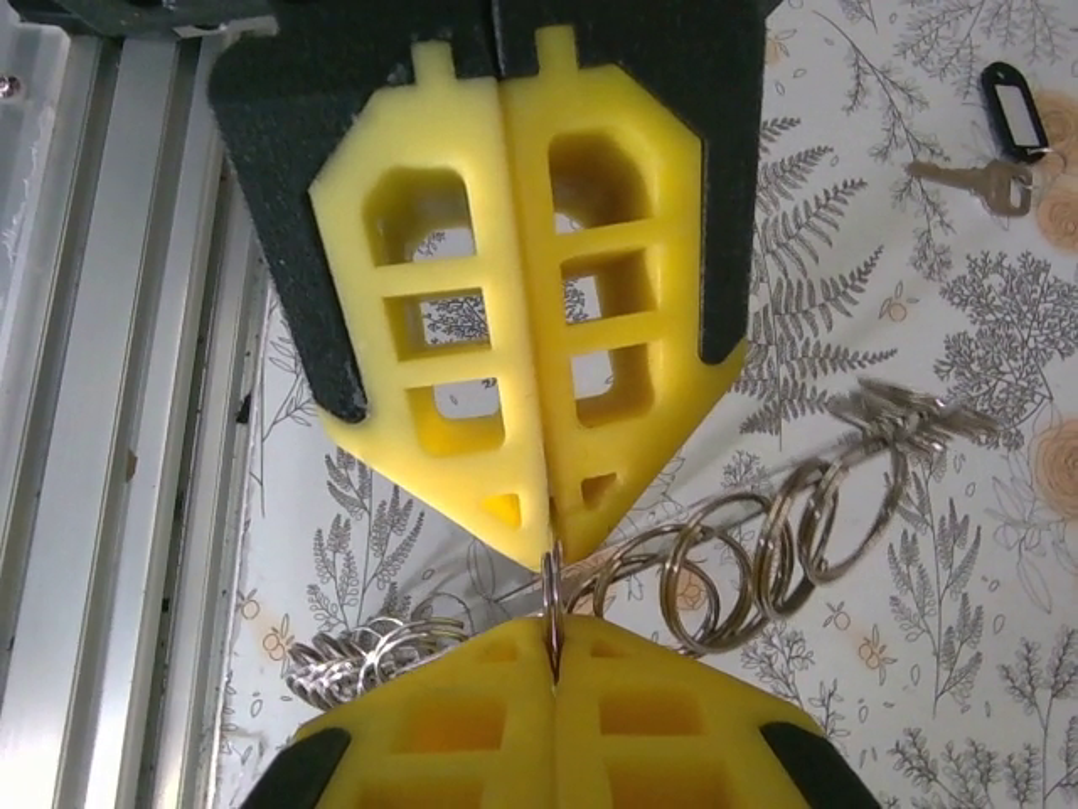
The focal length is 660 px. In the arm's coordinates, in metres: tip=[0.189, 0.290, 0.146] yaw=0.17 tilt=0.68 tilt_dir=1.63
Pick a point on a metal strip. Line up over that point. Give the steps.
Metal strip: at (61, 631)
Spot straight below the gripper: (511, 603)
Error right in the image ≈ -0.147 m
Error up in the image ≈ -0.007 m
Image right, in the arm's axes = (cos(yaw), sin(yaw)) = (cos(0.17), sin(0.17)) = (0.986, 0.169)
Image up, in the arm's axes = (-sin(yaw), cos(yaw)) = (-0.169, 0.986)
Move = error right × image right + error up × image up = -0.147 × (0.986, 0.169) + (-0.007) × (-0.169, 0.986) = (-0.144, -0.032) m
New position = tip + move = (0.189, 0.290) + (-0.144, -0.032) = (0.045, 0.258) m
Distance to move = √((-0.144)² + (-0.032)²) = 0.148 m
Lined up before moving (within 0.02 m)? 0.148 ≥ 0.02, so no
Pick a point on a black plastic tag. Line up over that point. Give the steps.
Black plastic tag: at (1019, 133)
Spot straight below the gripper: (511, 603)
Error right in the image ≈ 0.214 m
Error up in the image ≈ 0.184 m
Image right, in the arm's axes = (cos(yaw), sin(yaw)) = (cos(0.17), sin(0.17)) = (0.986, 0.169)
Image up, in the arm's axes = (-sin(yaw), cos(yaw)) = (-0.169, 0.986)
Move = error right × image right + error up × image up = 0.214 × (0.986, 0.169) + 0.184 × (-0.169, 0.986) = (0.180, 0.218) m
New position = tip + move = (0.189, 0.290) + (0.180, 0.218) = (0.369, 0.508) m
Distance to move = √(0.180² + 0.218²) = 0.283 m
Lined up before moving (within 0.02 m)? 0.283 ≥ 0.02, so no
